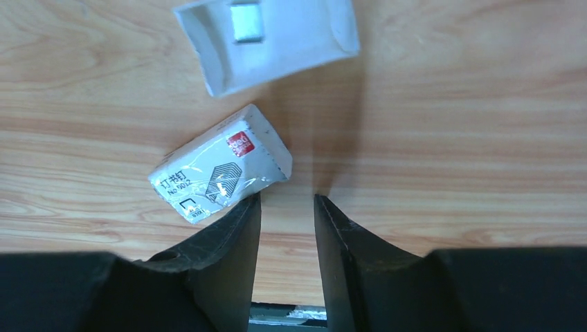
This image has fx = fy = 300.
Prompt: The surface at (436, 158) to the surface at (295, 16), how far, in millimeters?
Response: Roughly 86 mm

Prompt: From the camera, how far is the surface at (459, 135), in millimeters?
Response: Roughly 126 mm

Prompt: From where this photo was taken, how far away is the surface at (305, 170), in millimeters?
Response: Roughly 140 mm

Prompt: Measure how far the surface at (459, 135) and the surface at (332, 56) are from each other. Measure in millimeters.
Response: Roughly 66 mm

